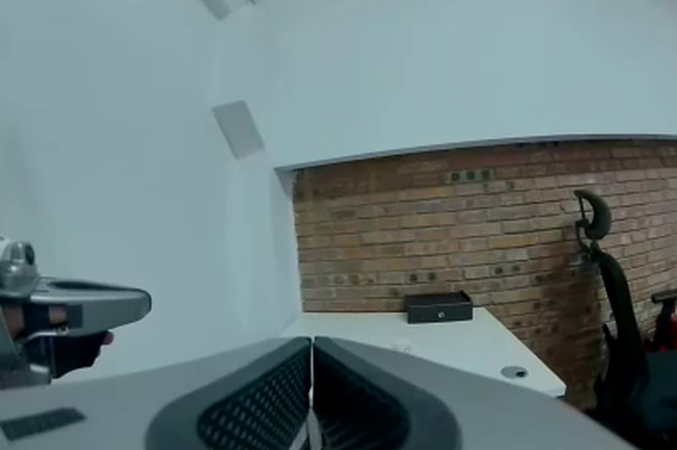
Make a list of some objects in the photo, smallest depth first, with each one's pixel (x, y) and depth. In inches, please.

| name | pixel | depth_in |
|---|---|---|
| white side table | [482, 345] | 25.0 |
| black box | [455, 306] | 33.5 |

